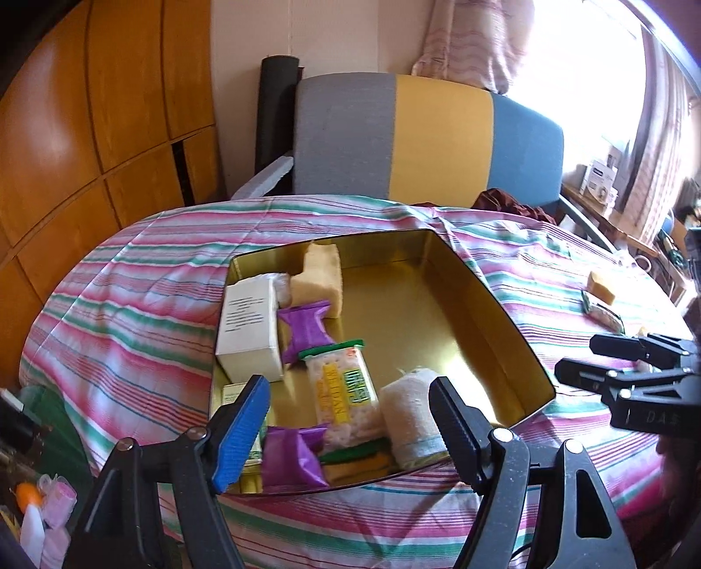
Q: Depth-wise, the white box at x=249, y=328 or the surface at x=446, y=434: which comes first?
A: surface at x=446, y=434
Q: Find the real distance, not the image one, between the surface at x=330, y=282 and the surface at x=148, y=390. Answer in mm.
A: 241
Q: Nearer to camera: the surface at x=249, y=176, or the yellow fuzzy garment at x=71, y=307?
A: Not found
